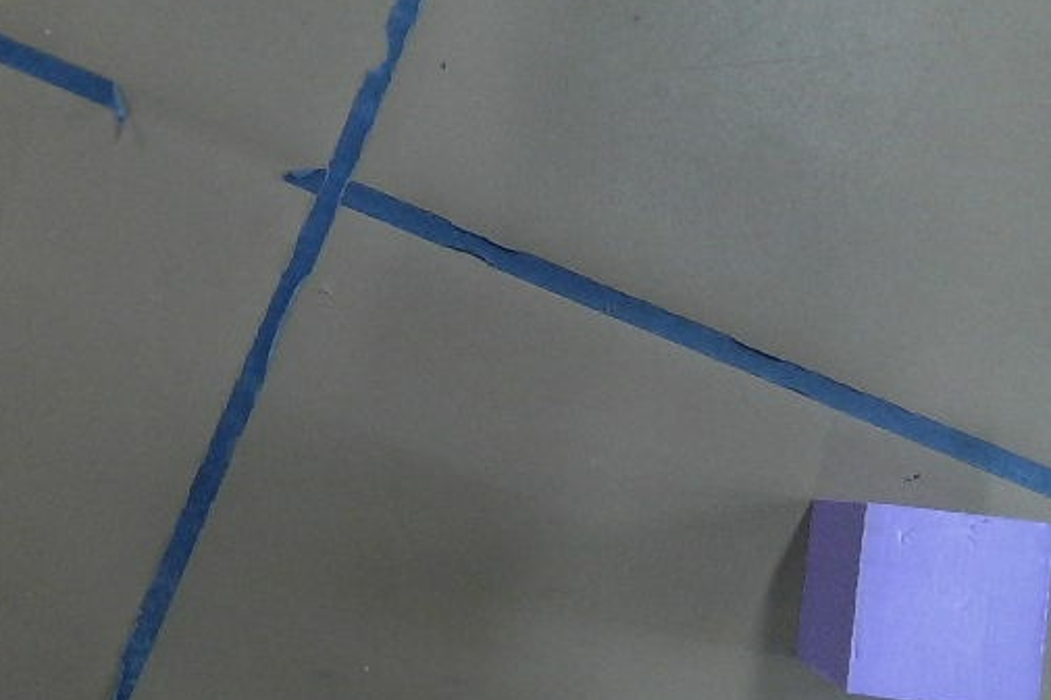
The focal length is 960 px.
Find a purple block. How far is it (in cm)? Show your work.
Pixel: (925, 601)
Endpoints: (805, 592), (1045, 619)
Size in the image = sqrt((1045 - 805)**2 + (619 - 592)**2) = 242 px
Actual size ~ 7.7 cm
Distance = focal length * actual size / size in the image = 960 * 7.7 / 242 = 30.5 cm
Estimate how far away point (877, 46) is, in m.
0.354
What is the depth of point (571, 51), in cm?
35.6
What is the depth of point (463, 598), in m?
0.358
